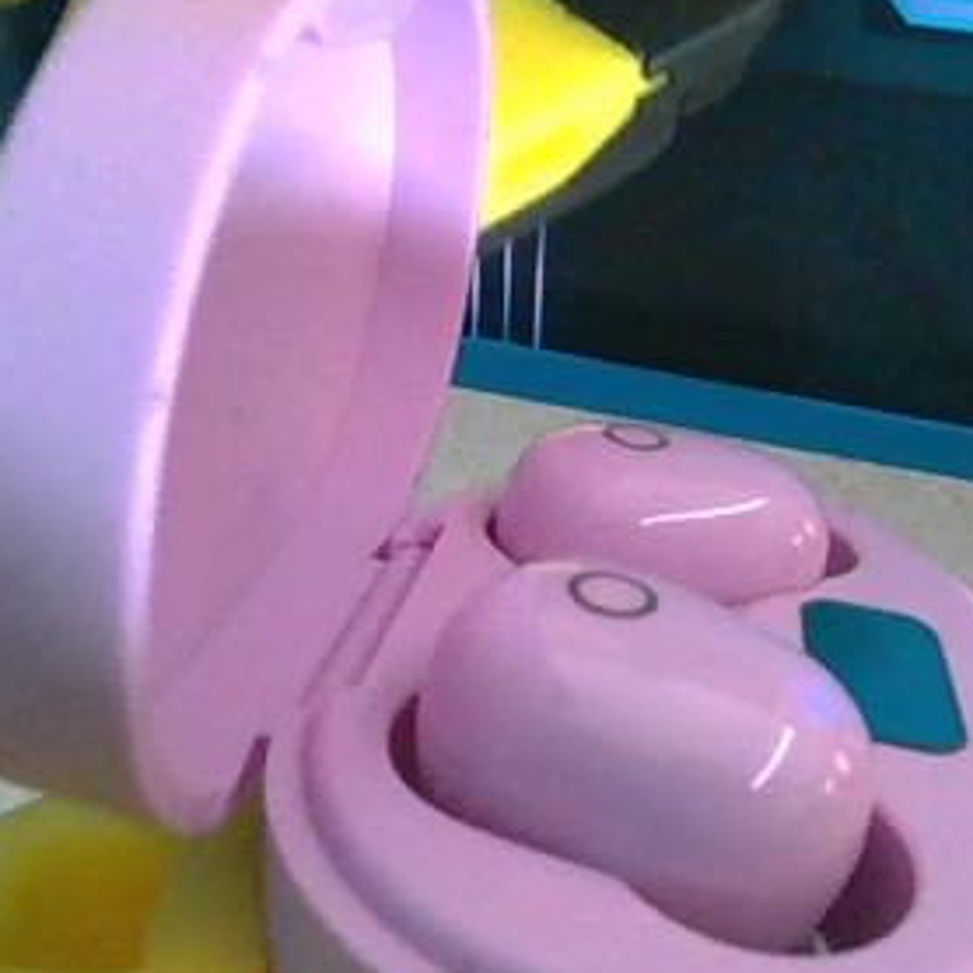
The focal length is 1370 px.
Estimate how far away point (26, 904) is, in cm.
6.3
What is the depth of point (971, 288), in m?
0.682
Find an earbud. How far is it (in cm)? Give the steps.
Pixel: (614, 722)
Edge pixels: (438, 639), (862, 840)
Apparent span = sqrt((862 - 438)^2 + (840 - 639)^2) = 469 px
Real span: about 1.9 cm
Depth = focal length * real span / apparent span = 1370 * 1.9 / 469 = 5.6 cm
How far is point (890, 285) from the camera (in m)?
0.692
